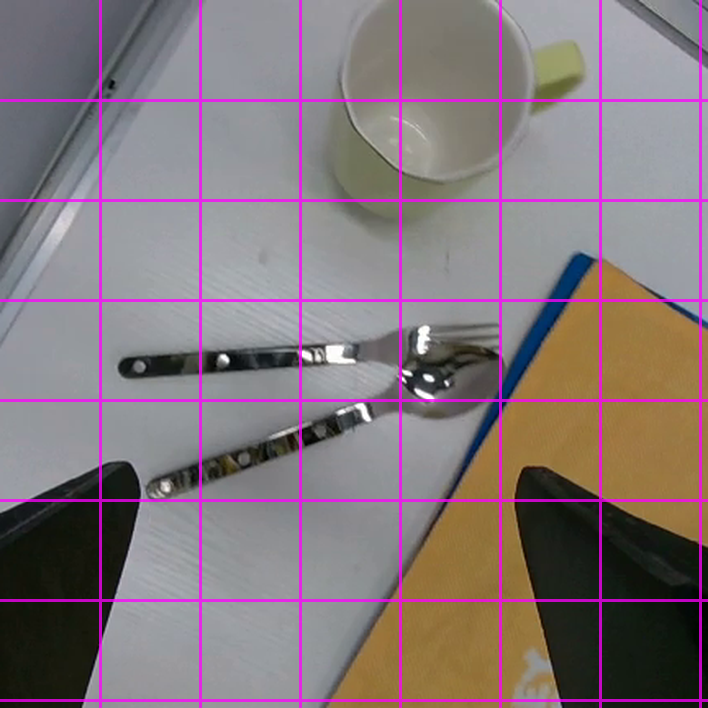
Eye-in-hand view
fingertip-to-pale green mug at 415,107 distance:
23.9 cm
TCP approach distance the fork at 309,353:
17.2 cm
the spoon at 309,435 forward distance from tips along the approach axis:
13.5 cm
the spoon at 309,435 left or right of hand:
Left
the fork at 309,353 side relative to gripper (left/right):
Left
